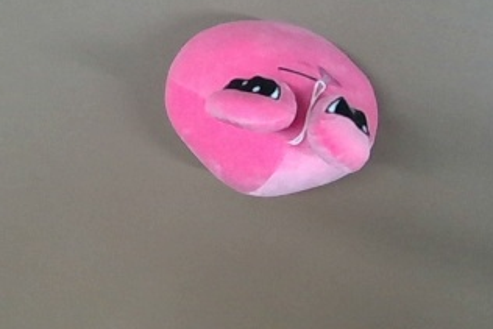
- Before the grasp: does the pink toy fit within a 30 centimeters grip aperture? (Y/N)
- Y.
